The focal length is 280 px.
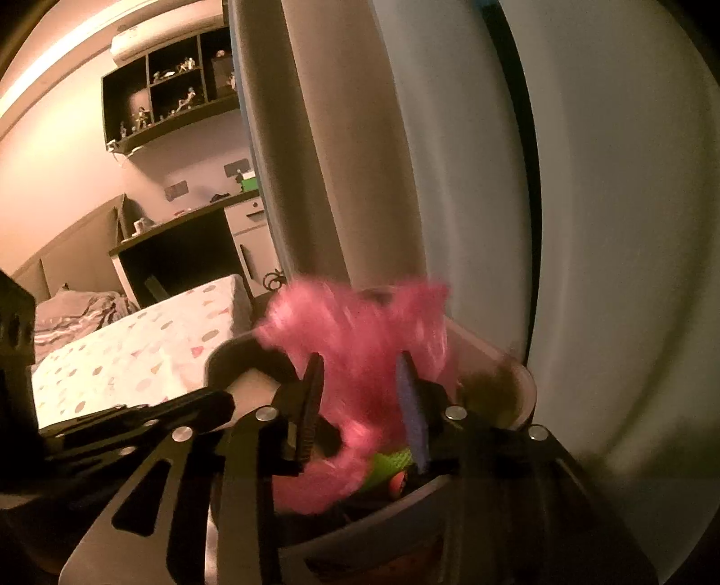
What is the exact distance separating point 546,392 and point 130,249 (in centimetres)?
181.7

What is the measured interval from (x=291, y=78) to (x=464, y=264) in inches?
13.82

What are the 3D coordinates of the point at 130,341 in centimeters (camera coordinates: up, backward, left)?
(-9.3, -41.6, 45.9)

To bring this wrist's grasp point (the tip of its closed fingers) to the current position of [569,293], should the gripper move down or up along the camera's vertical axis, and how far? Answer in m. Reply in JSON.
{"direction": "up", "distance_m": 0.038}

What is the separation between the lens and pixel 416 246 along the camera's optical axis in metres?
0.308

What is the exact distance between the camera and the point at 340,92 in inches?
9.46

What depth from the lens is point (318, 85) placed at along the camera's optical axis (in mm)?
247

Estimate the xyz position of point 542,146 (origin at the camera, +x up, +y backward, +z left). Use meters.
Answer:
(0.078, -0.107, -0.096)

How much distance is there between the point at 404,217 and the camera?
0.293 meters

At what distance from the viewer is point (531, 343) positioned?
16.9 cm

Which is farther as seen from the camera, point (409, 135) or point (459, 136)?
point (409, 135)

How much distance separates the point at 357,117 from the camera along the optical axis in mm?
250

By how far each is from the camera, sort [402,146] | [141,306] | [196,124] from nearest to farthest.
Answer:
[402,146], [141,306], [196,124]

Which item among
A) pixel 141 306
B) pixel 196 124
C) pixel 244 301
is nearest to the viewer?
pixel 244 301

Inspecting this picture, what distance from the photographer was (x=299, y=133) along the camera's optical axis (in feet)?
1.131

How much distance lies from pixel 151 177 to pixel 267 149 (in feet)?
5.874

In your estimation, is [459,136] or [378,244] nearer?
[459,136]

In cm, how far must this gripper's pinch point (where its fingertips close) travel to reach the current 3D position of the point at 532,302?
12.8

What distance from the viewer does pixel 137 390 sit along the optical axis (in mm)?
281

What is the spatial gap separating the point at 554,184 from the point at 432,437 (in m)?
0.132

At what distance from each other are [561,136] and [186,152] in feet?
6.842

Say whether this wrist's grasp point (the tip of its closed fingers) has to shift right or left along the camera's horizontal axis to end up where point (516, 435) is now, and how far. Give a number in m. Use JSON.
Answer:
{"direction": "right", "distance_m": 0.044}

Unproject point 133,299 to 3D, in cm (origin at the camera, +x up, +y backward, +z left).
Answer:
(-2.2, -117.9, 125.6)

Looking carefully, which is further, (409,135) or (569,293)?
(409,135)

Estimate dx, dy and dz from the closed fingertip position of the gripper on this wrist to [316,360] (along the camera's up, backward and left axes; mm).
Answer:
(9, 14, 19)

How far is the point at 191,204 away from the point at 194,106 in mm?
697

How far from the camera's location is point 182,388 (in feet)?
0.905
